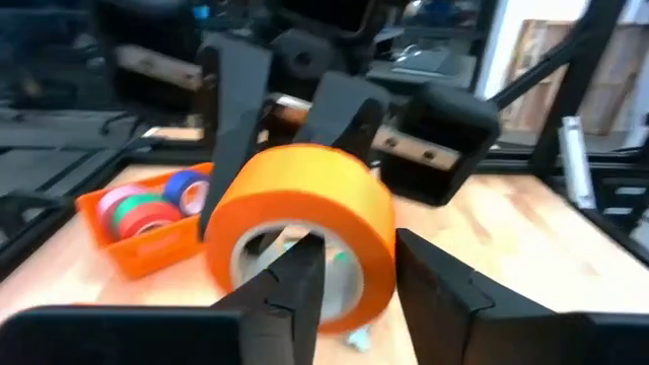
### Before approaching the orange basket near [143, 253], how far must I move horizontally and vertically to be lined up? [millimetres] Positive means left and down.
+192, +117

### Before approaching the orange tape roll near [302, 186], how far must I move horizontally and vertically to be lined up? [millimetres] Count left and down as positive.
+16, -27

